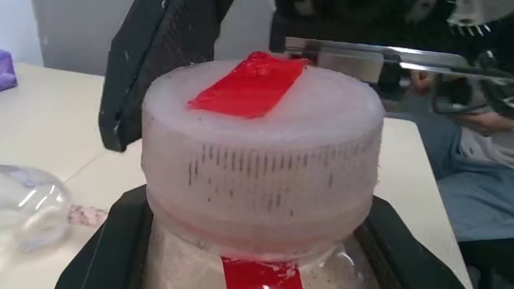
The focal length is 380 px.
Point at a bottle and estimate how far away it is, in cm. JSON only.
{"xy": [241, 209], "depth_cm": 5.6}
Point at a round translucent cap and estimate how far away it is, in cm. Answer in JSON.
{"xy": [277, 185], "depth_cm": 5.4}
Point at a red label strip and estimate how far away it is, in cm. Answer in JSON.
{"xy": [251, 90], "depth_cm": 6.6}
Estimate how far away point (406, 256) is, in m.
0.064
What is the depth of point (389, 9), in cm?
11.2
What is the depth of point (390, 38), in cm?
11.5
